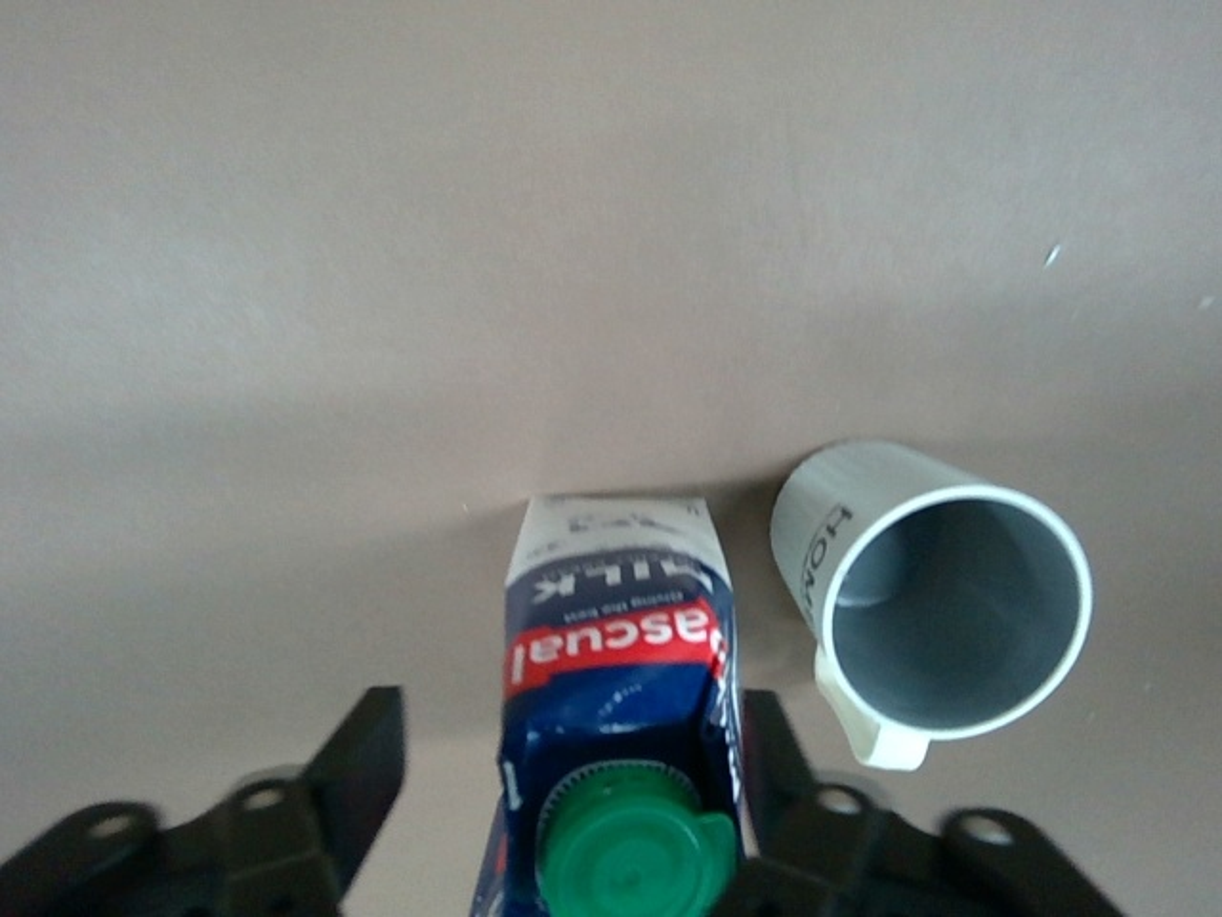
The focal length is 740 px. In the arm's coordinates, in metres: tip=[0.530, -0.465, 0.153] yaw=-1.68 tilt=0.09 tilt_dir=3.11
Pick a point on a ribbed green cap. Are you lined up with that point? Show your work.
Ribbed green cap: at (631, 849)
Spot straight below the gripper: (570, 746)
Offset right in the picture ≈ 0.013 m
Offset up in the picture ≈ 0.004 m
Picture right, in the arm's axes = (cos(yaw), sin(yaw)) = (cos(-1.68), sin(-1.68)) = (-0.109, -0.994)
Picture up, in the arm's axes = (-sin(yaw), cos(yaw)) = (0.994, -0.109)
Move = offset right * picture right + offset up * picture up = 0.013 * (-0.109, -0.994) + 0.004 * (0.994, -0.109) = (0.003, -0.013) m
New position = tip + move = (0.530, -0.465) + (0.003, -0.013) = (0.533, -0.478) m
Distance to move = sqrt(0.003^2 + (-0.013)^2) = 0.013 m
Lined up (within 0.02 m)? 0.013 < 0.02, so yes
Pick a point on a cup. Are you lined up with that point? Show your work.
Cup: at (940, 583)
Spot straight below the gripper: (570, 746)
Offset right in the picture ≈ 0.143 m
Offset up in the picture ≈ -0.012 m, after correcting for the viewing angle (in raw pixels, the point is above the landing spot)
Picture right, in the arm's axes = (cos(yaw), sin(yaw)) = (cos(-1.68), sin(-1.68)) = (-0.109, -0.994)
Picture up, in the arm's axes = (-sin(yaw), cos(yaw)) = (0.994, -0.109)
Move = offset right * picture right + offset up * picture up = 0.143 * (-0.109, -0.994) + (-0.012) * (0.994, -0.109) = (-0.028, -0.141) m
New position = tip + move = (0.530, -0.465) + (-0.028, -0.141) = (0.502, -0.606) m
Distance to move = sqrt((-0.028)^2 + (-0.141)^2) = 0.144 m
Lined up (within 0.02 m)? 0.144 >= 0.02, so no
